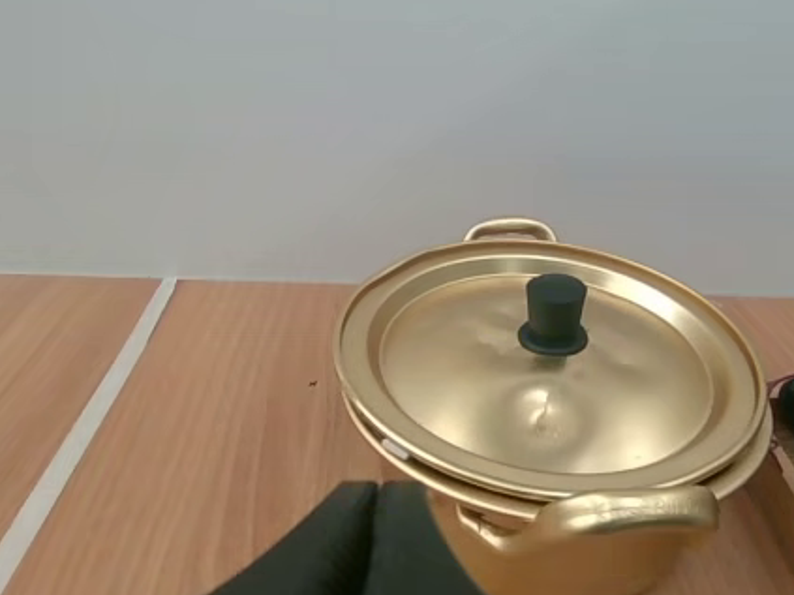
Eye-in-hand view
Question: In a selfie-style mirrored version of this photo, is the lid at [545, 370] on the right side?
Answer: no

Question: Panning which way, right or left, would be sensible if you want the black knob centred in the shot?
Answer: right

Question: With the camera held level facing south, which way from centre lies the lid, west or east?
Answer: west

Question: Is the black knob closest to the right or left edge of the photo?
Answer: right

